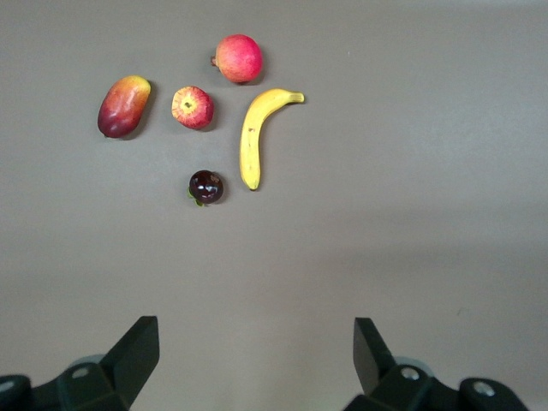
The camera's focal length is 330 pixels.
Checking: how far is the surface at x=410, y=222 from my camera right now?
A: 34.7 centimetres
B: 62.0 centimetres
B
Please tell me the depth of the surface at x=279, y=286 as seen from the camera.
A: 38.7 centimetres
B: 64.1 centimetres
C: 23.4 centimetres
B
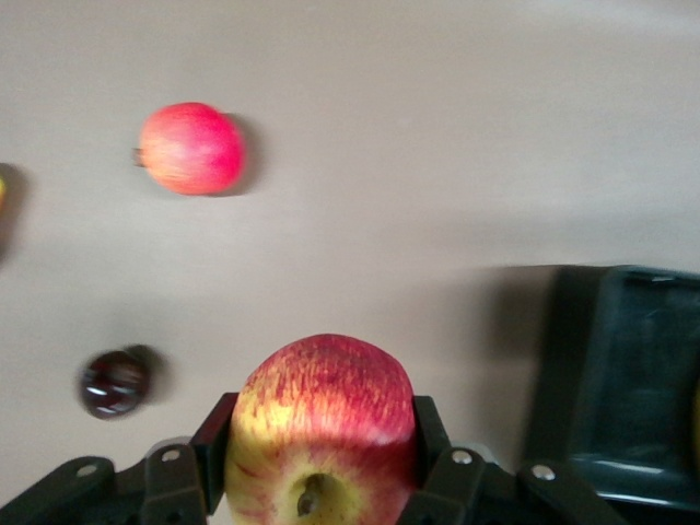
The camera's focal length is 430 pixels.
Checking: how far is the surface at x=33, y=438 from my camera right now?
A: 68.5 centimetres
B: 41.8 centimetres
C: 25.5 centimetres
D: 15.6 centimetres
B
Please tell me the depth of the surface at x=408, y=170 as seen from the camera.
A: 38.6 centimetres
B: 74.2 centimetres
A
